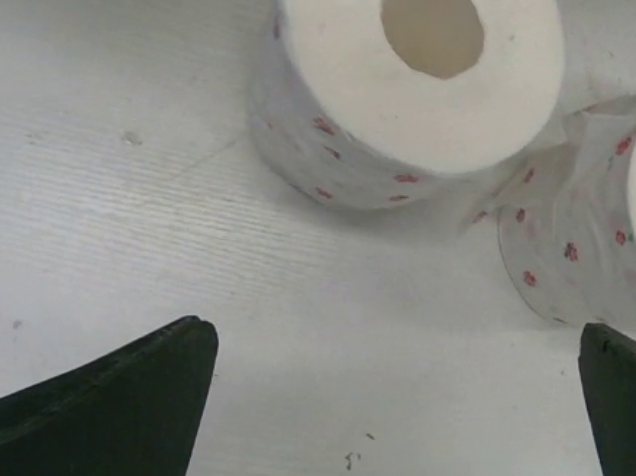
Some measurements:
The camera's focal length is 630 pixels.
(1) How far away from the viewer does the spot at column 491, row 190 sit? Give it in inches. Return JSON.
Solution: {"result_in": 13.7}
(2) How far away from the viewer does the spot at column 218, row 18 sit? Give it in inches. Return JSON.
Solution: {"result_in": 12.9}
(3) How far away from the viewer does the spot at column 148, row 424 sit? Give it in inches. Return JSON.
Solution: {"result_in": 4.7}
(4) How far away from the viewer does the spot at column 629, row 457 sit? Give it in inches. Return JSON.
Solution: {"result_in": 4.1}
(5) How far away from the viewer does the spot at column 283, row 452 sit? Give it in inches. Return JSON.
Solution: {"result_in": 12.4}
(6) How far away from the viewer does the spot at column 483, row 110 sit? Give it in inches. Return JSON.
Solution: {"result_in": 8.9}
